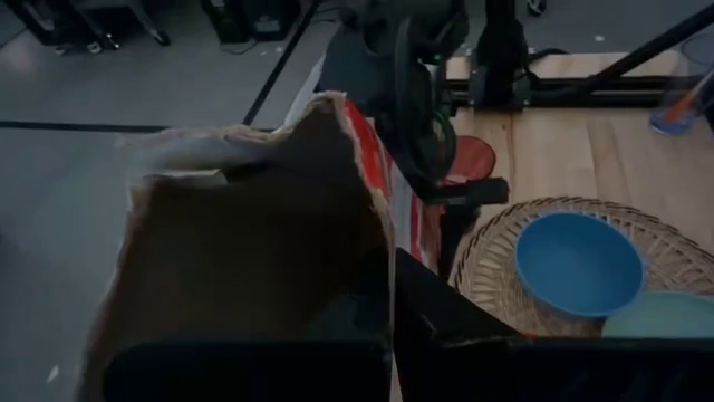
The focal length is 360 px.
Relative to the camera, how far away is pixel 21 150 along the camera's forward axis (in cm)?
261.1

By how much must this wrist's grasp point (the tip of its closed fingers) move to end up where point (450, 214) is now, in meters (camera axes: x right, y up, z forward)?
(0.069, 0.010, 0.205)

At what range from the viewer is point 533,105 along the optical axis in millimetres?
759

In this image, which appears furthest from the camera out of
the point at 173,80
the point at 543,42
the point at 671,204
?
the point at 173,80

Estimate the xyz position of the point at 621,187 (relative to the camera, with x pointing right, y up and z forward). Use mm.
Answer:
(447, 30, 609)

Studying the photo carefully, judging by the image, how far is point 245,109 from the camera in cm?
244.7

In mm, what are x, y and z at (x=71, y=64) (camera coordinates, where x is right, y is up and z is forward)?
(-2732, 1331, 3393)

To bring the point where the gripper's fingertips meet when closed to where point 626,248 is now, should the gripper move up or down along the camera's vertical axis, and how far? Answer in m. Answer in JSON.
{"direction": "down", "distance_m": 0.039}

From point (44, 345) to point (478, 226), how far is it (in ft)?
6.497

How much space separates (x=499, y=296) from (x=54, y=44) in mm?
4689

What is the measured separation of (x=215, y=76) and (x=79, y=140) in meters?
1.063

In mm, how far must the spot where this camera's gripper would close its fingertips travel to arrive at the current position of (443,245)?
220

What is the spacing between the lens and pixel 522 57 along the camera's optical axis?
70.5 cm

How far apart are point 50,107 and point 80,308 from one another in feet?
7.185

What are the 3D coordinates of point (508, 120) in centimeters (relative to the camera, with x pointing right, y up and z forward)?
(31.0, 17.6, 75.1)

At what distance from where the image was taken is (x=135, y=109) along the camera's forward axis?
8.875 ft

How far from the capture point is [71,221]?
2.062 metres

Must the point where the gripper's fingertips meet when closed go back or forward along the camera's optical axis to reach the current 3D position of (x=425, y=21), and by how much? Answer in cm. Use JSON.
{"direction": "forward", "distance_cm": 18.3}

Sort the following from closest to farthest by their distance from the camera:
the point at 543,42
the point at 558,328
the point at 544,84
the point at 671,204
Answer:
the point at 558,328 < the point at 671,204 < the point at 544,84 < the point at 543,42

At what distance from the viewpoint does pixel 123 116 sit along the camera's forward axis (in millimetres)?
2678

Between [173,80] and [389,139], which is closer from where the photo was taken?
[389,139]

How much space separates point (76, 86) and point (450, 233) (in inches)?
153.56

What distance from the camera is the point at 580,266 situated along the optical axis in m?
0.513

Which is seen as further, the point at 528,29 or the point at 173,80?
the point at 173,80

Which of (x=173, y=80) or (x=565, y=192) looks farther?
(x=173, y=80)

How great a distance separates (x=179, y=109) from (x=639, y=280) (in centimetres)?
283.3

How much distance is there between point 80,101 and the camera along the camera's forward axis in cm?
293.3
